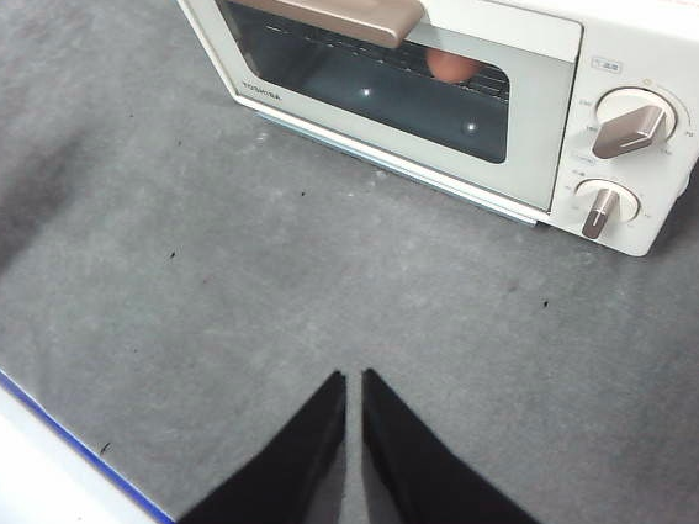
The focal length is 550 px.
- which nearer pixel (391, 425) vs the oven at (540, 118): Pixel (391, 425).
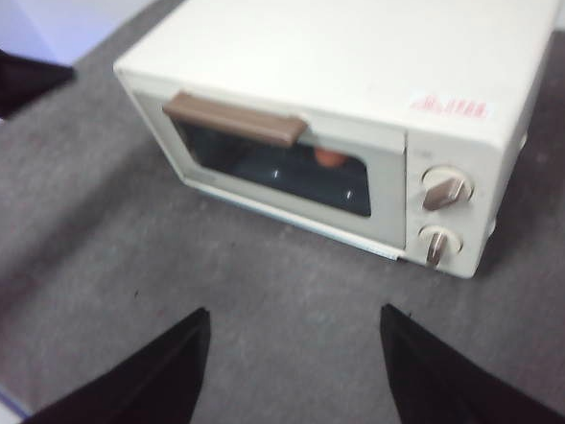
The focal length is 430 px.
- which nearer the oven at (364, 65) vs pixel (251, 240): The oven at (364, 65).
